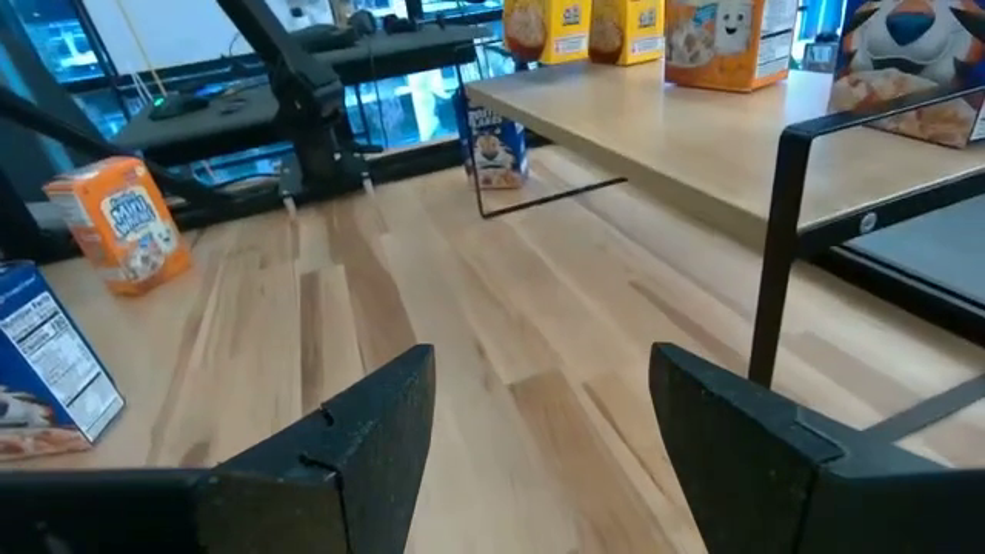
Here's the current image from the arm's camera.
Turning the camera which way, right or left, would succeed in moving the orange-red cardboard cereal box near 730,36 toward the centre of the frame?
right
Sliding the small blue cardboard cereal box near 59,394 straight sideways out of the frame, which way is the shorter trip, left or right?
left
